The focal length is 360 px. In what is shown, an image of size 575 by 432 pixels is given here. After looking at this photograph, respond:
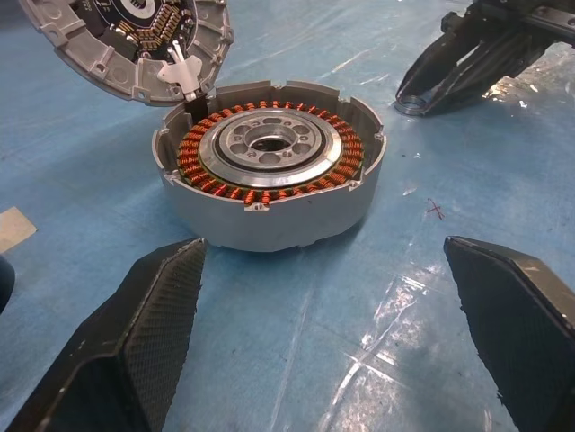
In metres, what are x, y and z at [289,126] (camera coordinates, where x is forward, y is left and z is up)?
(0.156, -0.001, 0.041)

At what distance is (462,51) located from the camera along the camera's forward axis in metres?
0.235

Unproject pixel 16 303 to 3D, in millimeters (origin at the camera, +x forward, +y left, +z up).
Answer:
(128, 100, -31)

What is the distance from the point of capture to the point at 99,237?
5.92 inches

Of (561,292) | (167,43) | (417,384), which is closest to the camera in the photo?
(561,292)

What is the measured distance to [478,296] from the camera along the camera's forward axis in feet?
0.285

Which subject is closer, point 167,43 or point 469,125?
point 167,43

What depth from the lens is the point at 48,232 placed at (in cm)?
15.2

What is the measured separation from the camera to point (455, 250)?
0.098 meters

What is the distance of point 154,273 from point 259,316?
0.188ft

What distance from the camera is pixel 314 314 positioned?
0.125 meters

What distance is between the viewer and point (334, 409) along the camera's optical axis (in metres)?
0.103

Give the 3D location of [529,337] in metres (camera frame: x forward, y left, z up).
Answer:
(0.068, -0.048, -0.023)

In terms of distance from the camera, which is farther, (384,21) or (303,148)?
(384,21)

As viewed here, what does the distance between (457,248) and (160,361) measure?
80 mm

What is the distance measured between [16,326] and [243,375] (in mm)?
83

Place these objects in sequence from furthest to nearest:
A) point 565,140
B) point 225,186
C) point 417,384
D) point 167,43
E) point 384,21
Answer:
point 384,21 > point 565,140 > point 167,43 > point 225,186 > point 417,384

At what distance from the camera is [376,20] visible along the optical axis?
379mm

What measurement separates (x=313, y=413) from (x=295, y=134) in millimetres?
105

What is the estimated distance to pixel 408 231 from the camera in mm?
154

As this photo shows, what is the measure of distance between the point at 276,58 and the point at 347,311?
0.244m

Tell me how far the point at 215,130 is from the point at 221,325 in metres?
0.083

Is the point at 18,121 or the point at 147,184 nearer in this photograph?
the point at 147,184
